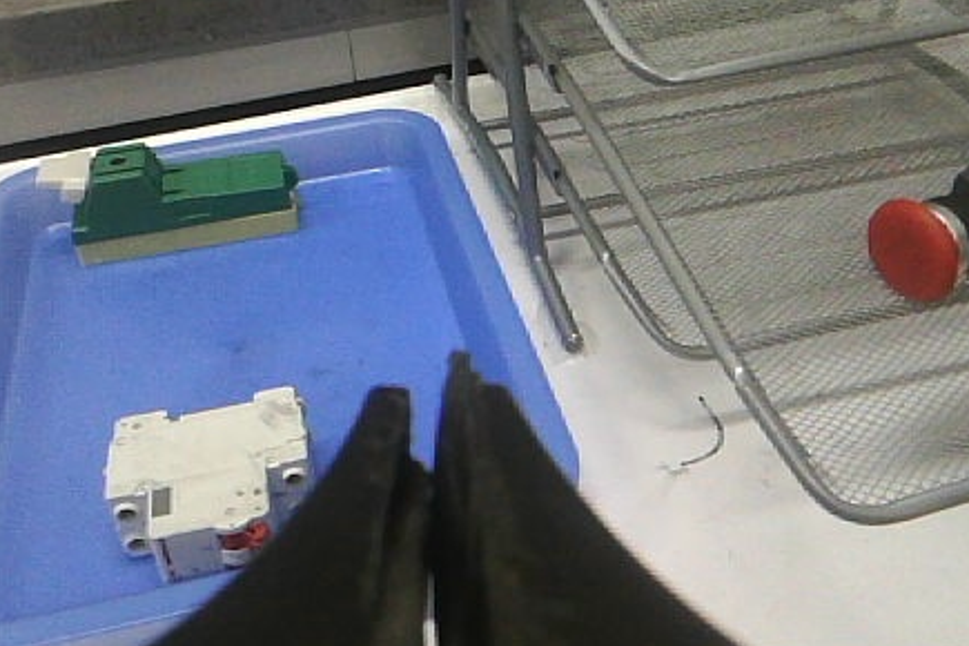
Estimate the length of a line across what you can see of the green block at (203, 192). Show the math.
Physical size ≈ 11.6 cm
Edges: (76, 207), (295, 183)
Apparent size = √((295 − 76)² + (207 − 183)²) = 220 px
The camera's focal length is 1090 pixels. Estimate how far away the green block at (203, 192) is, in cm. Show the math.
Depth = focal length × physical size / apparent size = 1090 × 11.6 / 220 = 57.5 cm
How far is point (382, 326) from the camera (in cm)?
53.4
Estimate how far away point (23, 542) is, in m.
0.441
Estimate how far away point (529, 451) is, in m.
0.101
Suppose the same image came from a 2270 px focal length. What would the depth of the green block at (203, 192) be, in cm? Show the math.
Depth = focal length × physical size / apparent size = 2270 × 11.6 / 220 = 119.7 cm
